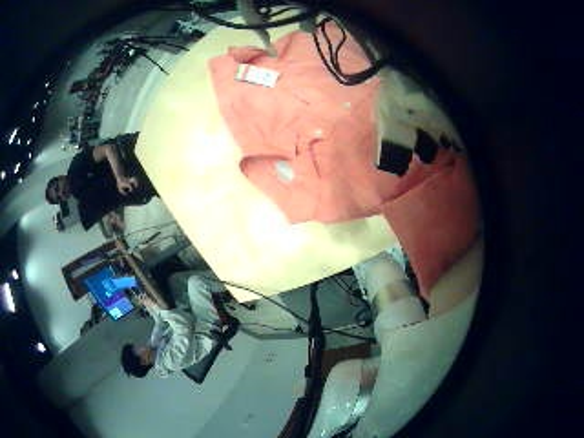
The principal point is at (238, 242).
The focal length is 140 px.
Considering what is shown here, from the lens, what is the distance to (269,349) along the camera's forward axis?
1.494 metres

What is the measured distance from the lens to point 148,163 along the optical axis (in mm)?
409

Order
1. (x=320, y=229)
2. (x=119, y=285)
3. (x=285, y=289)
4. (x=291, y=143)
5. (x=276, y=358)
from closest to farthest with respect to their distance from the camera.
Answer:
(x=291, y=143) → (x=320, y=229) → (x=285, y=289) → (x=119, y=285) → (x=276, y=358)

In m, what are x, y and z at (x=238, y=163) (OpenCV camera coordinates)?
(-0.001, -0.172, 0.269)

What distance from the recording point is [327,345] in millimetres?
1023

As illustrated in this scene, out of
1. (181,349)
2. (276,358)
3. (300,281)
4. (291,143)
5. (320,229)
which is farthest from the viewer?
(276,358)

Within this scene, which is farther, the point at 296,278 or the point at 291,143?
the point at 296,278

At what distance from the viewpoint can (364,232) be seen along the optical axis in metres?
0.202

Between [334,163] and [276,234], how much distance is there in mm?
181

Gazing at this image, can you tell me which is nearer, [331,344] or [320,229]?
[320,229]

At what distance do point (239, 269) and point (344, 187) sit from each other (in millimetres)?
323

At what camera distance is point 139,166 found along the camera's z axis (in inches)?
28.54

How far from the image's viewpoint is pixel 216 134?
0.848ft

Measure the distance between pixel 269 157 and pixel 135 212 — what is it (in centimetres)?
291.2

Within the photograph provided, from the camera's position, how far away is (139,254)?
2.287 metres

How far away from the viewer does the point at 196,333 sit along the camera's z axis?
3.041ft

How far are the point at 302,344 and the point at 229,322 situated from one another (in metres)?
0.974

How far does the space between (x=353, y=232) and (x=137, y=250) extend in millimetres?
3042

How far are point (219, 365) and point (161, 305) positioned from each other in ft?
4.600

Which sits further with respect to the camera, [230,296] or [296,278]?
[230,296]

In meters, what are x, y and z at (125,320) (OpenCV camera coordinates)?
(-1.584, 1.082, 1.372)

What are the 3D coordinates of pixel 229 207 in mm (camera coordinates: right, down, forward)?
(-24, -88, 327)

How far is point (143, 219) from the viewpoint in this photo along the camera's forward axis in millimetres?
2167
